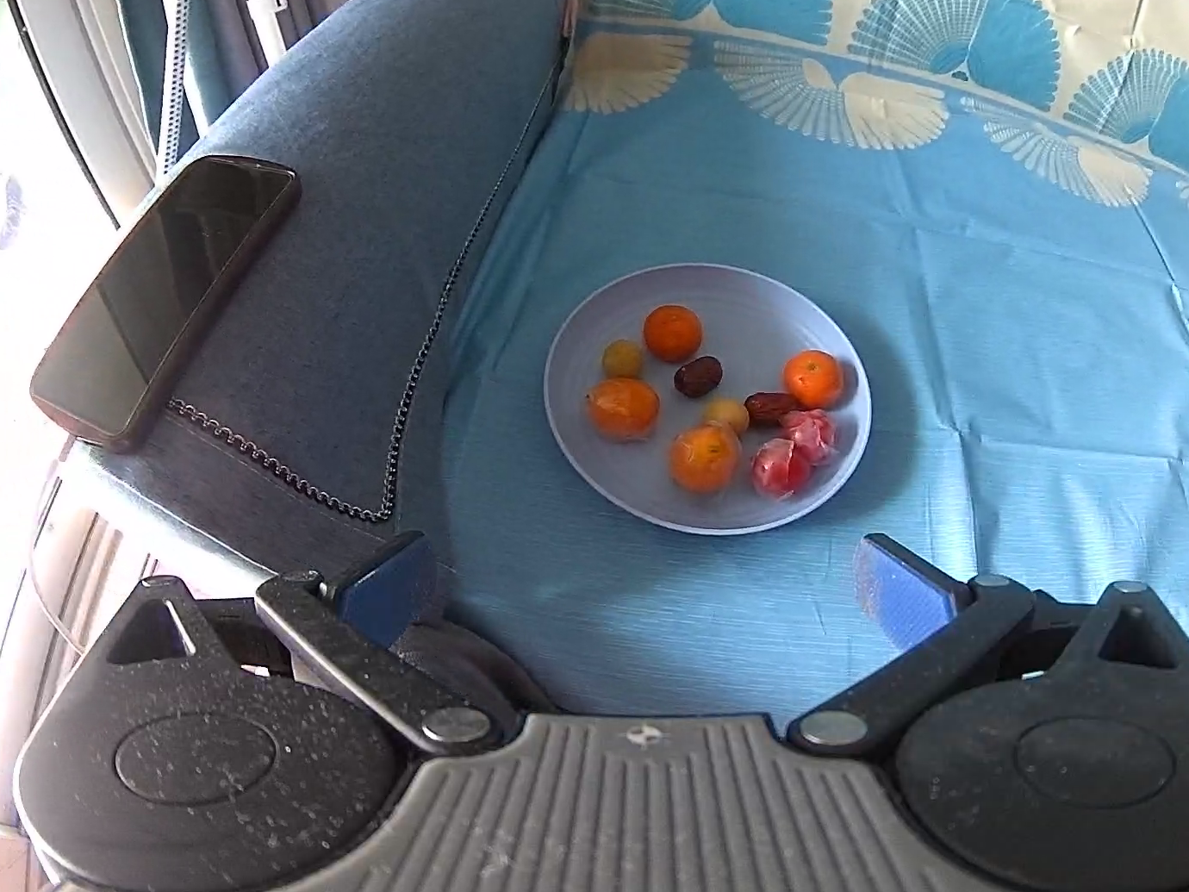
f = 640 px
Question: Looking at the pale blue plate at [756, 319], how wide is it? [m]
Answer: About 0.197 m across.

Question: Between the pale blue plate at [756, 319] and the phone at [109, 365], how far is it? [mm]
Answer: I get 377 mm.

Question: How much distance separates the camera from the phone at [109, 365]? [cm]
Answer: Estimated at 19.6 cm.

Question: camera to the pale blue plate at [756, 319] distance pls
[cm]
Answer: Close to 42.7 cm.

